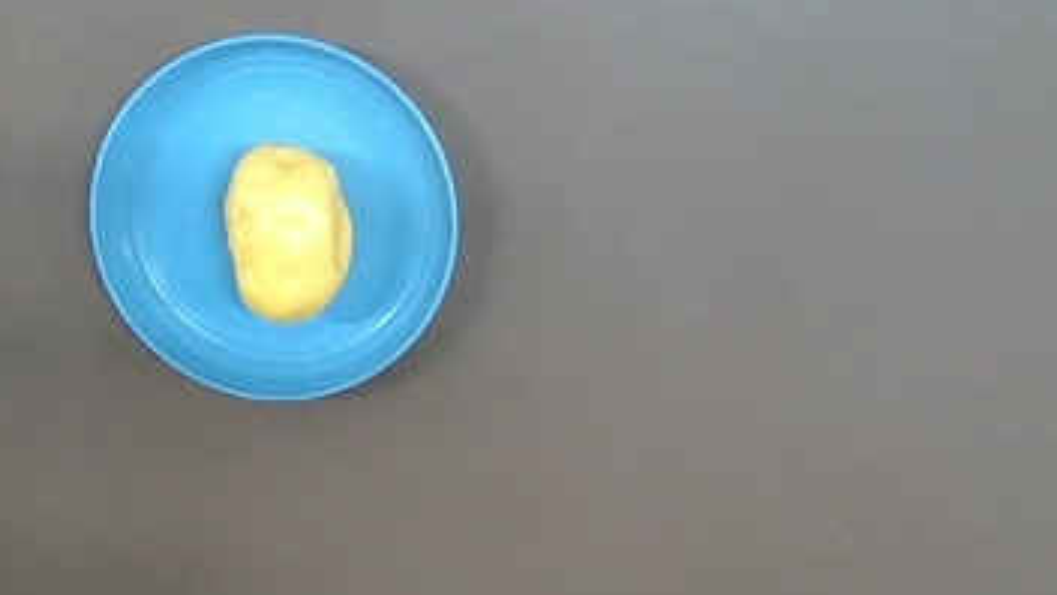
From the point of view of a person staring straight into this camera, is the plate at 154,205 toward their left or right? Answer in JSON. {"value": "right"}
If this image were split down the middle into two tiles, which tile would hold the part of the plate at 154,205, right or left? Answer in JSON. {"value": "left"}
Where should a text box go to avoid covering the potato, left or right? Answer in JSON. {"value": "right"}
